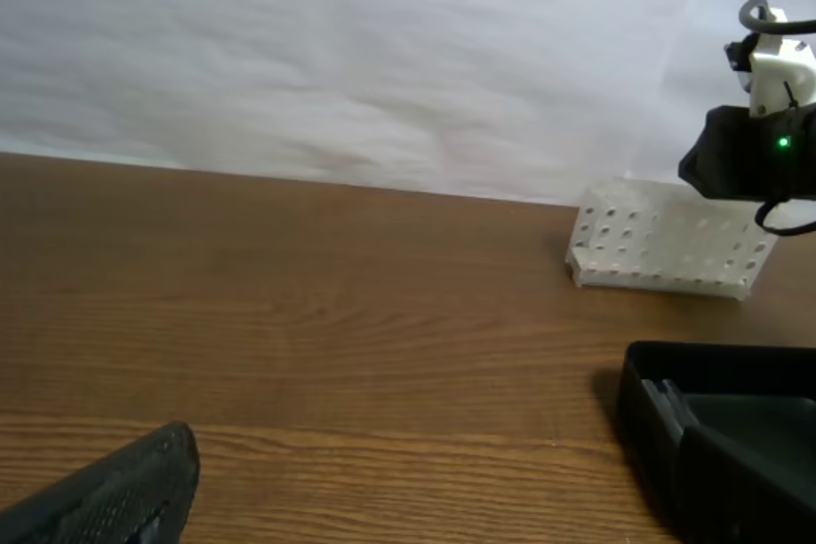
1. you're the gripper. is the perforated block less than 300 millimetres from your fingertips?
no
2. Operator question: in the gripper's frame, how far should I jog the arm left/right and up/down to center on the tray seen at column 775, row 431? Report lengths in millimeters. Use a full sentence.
The gripper should go 233 millimetres to the right and 174 millimetres down.
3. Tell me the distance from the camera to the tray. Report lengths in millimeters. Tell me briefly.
The tray sits 338 millimetres from the camera.
